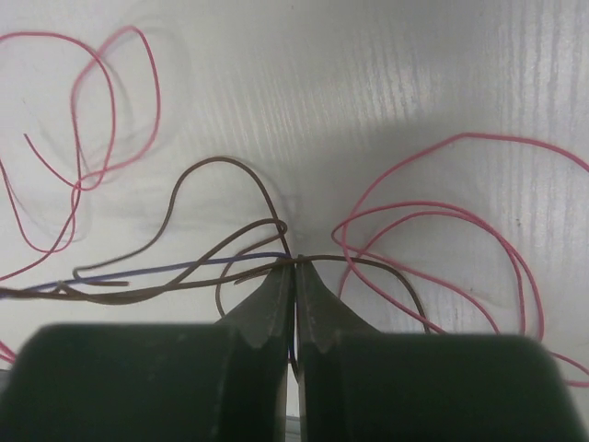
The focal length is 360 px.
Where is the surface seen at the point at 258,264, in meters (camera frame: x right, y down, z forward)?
(-0.021, 0.023, 0.176)

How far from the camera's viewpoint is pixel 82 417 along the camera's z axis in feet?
0.097

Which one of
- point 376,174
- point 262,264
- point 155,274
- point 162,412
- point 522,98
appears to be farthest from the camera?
point 155,274

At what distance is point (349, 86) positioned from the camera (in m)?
0.137

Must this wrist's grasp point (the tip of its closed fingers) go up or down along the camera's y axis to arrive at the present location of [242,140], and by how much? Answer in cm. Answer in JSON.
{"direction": "up", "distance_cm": 5.1}

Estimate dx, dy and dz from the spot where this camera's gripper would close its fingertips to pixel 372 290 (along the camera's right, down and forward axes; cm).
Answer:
(3.4, 1.5, 1.4)

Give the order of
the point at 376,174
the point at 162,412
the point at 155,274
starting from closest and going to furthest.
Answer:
the point at 162,412 < the point at 376,174 < the point at 155,274

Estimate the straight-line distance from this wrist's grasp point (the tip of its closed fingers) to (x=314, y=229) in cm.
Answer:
1.9

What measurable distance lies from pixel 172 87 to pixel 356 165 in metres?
0.089

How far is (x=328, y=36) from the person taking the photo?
13.4 cm

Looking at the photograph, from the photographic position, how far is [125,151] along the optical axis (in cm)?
18.3

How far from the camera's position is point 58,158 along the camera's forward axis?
201mm

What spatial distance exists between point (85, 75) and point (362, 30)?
135 millimetres

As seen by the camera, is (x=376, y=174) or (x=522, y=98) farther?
(x=376, y=174)

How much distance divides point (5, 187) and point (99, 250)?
0.253 feet

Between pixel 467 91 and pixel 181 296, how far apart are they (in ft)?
0.556

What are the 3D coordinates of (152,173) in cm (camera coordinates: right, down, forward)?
(-7.5, -2.2, 18.2)

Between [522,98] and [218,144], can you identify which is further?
[218,144]

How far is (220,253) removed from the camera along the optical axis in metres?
0.183

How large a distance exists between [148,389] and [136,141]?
17.1cm

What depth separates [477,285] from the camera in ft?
0.483

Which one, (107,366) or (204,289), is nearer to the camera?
(107,366)

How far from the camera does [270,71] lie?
0.145m

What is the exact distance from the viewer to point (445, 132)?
0.131 m

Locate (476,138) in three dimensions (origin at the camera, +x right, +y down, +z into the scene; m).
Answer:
(0.062, -0.028, 0.129)

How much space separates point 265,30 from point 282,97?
25 mm

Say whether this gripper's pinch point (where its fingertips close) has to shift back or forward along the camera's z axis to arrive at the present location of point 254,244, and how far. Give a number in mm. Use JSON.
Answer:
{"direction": "forward", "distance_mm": 24}
